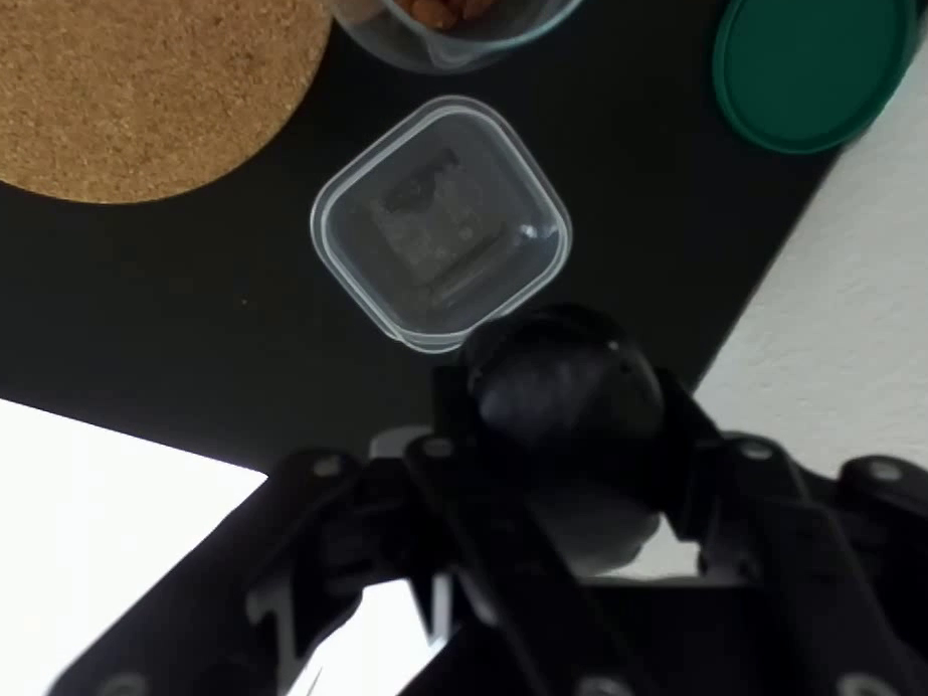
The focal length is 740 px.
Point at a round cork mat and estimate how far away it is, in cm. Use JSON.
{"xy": [88, 83], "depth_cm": 28.2}
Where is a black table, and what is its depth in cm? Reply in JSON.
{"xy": [69, 284], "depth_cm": 32.0}
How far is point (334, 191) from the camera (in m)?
0.289
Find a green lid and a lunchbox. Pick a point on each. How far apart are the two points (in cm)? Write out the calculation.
Green lid: at (817, 56), depth ≈ 32.3 cm
Lunchbox: at (460, 227), depth ≈ 33.0 cm
Difference across the image ≈ 17.2 cm
Depth difference = 33.0 - 32.3 = 0.7 cm
Distance = √(difference across the image² + depth difference²) = √(17.2² + 0.7²) = 17.2 cm
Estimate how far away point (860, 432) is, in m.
0.306
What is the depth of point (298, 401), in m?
0.359
